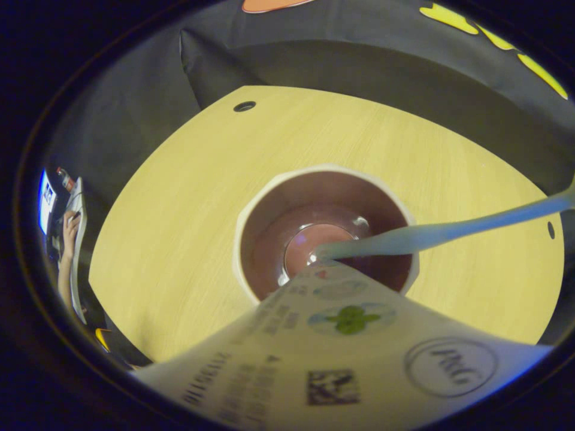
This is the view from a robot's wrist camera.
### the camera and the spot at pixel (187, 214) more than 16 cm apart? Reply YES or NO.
YES

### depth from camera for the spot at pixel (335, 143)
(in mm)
Approximately 243 mm

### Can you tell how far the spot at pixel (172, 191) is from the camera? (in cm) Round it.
Approximately 26 cm

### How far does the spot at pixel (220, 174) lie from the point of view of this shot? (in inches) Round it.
Approximately 10 in

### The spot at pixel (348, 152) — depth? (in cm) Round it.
Approximately 23 cm

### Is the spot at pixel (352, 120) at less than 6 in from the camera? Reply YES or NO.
NO

